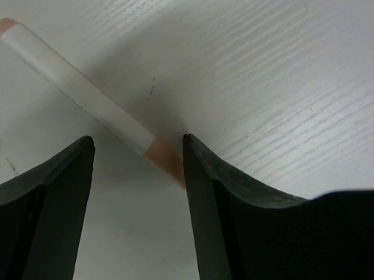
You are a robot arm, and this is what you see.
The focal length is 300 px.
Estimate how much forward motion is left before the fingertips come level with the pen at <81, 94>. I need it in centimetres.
1.8 cm

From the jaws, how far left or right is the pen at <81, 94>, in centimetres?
2.8 cm left

